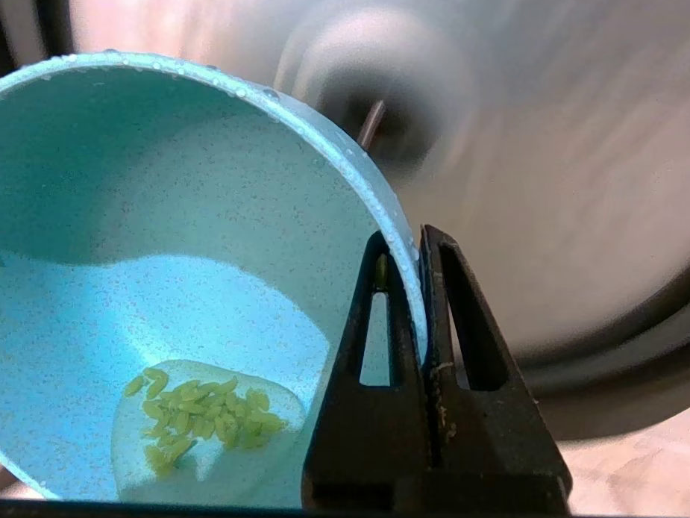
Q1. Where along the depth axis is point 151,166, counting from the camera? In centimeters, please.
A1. 14.3 centimeters.

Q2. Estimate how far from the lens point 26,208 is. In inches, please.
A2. 5.5 inches.

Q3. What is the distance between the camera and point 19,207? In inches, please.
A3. 5.4 inches.

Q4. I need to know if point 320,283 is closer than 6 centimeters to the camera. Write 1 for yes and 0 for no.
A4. 0

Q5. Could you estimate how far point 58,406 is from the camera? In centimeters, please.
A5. 15.0 centimeters.

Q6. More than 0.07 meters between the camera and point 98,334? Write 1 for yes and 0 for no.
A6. 1

